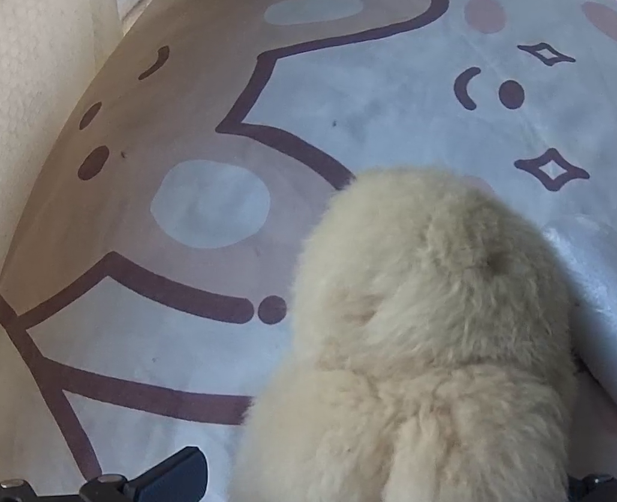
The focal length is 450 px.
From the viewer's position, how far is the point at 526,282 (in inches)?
4.02

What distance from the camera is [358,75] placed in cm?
23.9

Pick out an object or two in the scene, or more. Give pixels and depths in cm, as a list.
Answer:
- cartoon-print cloth (212, 88): 25.4 cm
- beige plush toy (428, 353): 9.2 cm

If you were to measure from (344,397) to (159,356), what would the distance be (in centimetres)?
11.2

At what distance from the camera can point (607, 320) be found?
12.6cm

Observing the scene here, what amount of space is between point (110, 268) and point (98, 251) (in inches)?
0.58

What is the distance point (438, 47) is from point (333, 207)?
0.184 m

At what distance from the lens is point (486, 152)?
0.667 feet

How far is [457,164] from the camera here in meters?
0.201

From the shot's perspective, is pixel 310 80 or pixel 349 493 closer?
pixel 349 493

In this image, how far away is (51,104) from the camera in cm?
25.4

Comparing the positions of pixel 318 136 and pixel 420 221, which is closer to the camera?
pixel 420 221

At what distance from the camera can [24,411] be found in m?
0.186

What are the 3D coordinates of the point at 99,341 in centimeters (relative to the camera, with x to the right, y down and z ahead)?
(-9.9, 3.8, 19.2)

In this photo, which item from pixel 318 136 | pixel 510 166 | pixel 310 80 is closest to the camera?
pixel 510 166

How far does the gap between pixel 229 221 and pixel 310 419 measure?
0.402ft

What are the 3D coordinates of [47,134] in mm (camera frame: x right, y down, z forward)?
(-176, -87, 260)

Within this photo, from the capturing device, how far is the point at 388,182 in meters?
0.113
